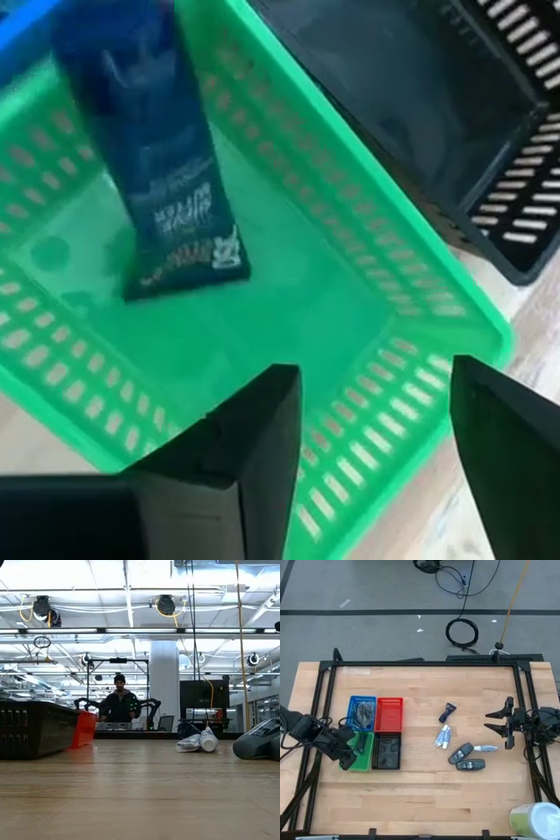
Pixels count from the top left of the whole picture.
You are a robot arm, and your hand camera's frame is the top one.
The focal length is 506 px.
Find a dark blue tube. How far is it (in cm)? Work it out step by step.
Location: (158, 172)
Edges: (103, 156), (207, 125)
Span in pixels = sqrt((207 - 103)^2 + (156 - 125)^2) = 109 px
True span: about 3.0 cm
Depth = focal length * true span / span in pixels = 506 * 3.0 / 109 = 13.9 cm
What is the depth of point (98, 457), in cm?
13.5
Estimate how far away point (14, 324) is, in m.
0.146
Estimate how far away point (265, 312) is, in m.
0.204
